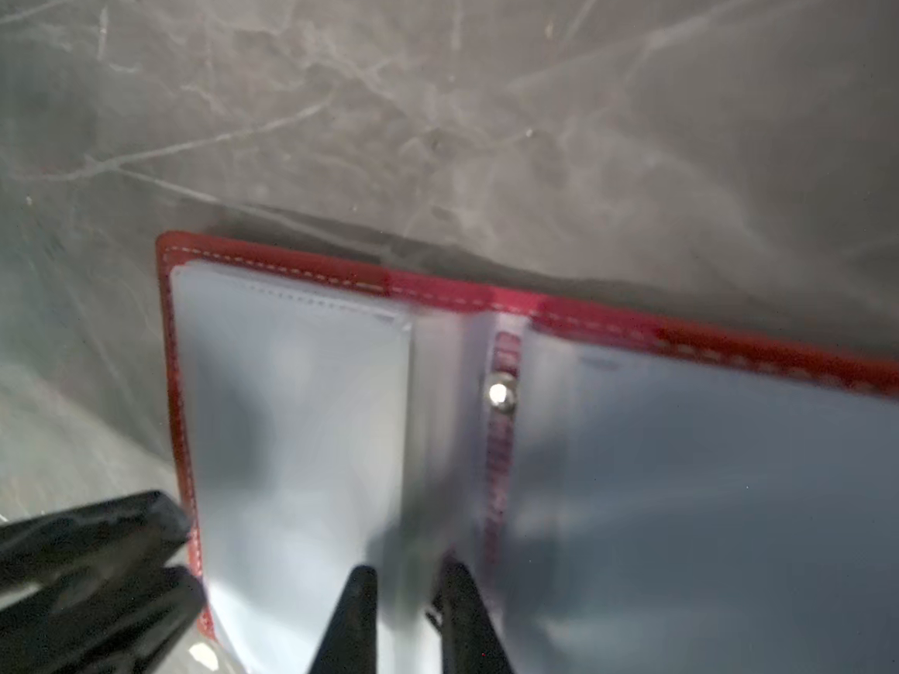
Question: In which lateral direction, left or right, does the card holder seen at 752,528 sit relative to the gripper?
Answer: That's right.

